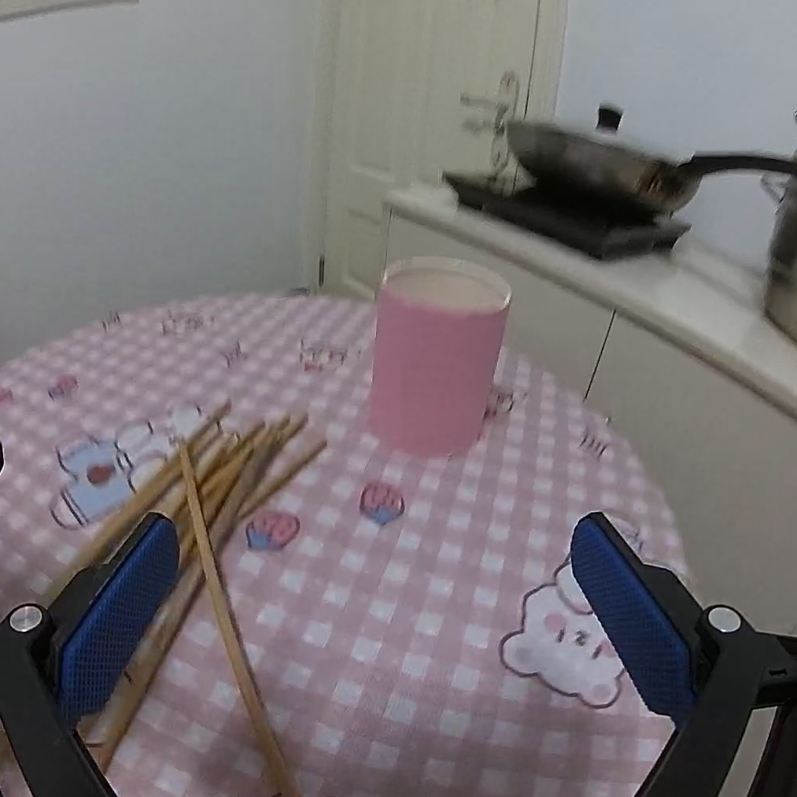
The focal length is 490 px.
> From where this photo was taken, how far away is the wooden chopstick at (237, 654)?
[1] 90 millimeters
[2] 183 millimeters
2
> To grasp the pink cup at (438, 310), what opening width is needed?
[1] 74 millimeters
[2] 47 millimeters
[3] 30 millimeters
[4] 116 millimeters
1
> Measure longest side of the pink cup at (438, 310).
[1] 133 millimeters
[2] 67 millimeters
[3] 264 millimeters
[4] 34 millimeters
1
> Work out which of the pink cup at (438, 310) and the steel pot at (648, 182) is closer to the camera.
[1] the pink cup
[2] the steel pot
1
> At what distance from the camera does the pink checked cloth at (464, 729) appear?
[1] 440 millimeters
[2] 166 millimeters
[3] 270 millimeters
2
